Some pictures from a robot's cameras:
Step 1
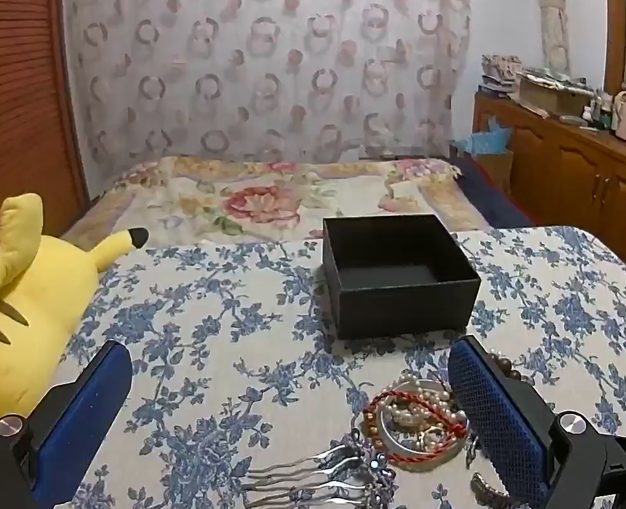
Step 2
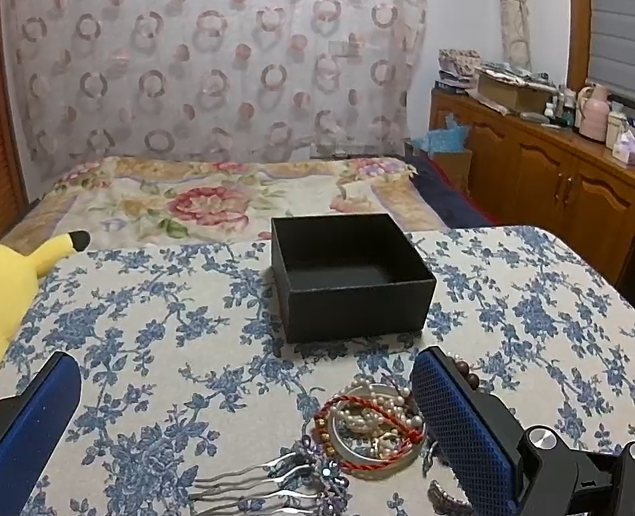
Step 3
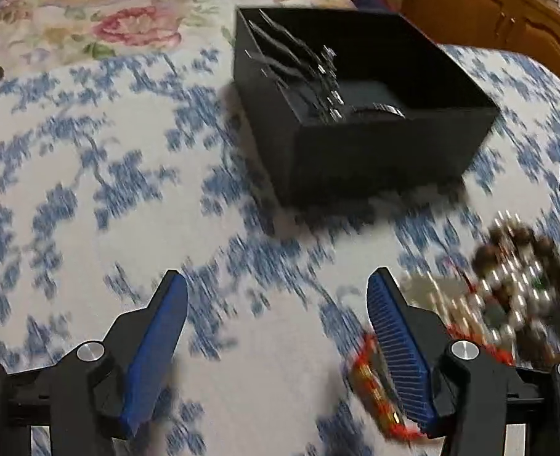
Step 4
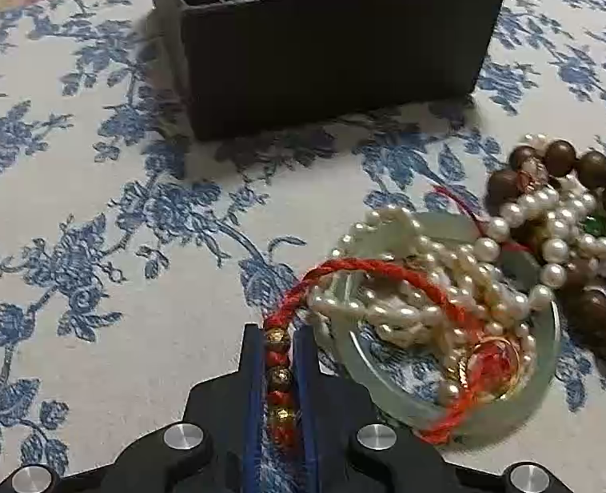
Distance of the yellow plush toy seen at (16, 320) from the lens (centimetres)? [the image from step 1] 47cm
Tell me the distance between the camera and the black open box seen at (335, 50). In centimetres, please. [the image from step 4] 16cm
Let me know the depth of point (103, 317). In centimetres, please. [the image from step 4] 13cm
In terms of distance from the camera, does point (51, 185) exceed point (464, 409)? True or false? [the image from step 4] true
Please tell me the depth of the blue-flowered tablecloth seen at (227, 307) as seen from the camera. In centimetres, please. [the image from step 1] 38cm
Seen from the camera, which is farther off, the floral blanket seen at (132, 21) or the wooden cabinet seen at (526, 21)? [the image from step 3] the wooden cabinet
